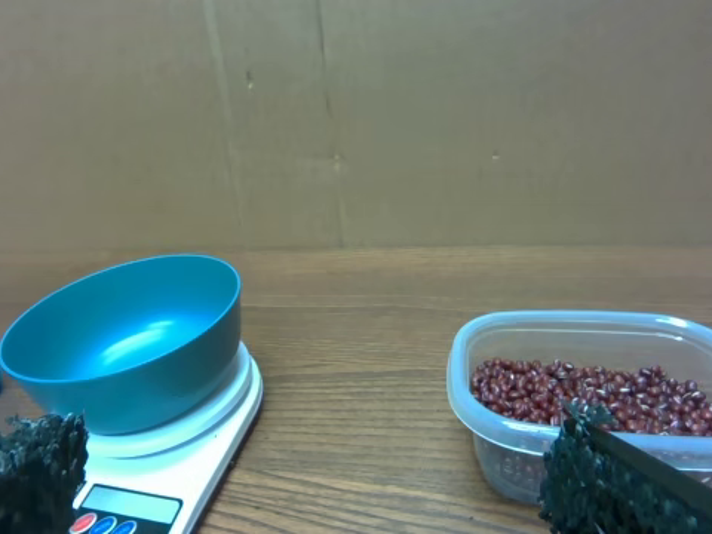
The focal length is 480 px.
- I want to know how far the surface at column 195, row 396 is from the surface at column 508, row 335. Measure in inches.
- 8.4in.
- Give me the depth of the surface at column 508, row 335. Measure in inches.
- 13.1in.
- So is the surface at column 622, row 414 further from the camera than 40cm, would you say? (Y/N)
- N.
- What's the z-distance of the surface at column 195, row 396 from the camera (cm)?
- 30.9cm.
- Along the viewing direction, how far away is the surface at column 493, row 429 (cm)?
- 24.9cm.
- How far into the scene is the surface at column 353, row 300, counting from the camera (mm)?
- 522mm.
